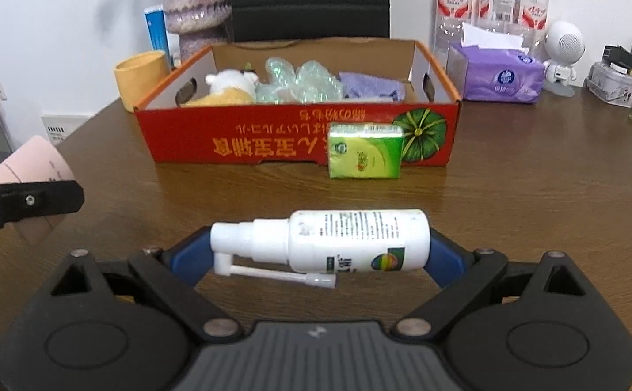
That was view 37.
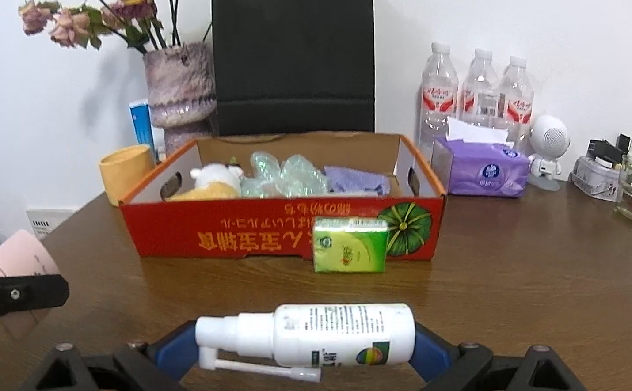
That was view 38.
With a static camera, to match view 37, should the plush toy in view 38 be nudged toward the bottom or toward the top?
Toward the top

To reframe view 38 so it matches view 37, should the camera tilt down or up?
Down

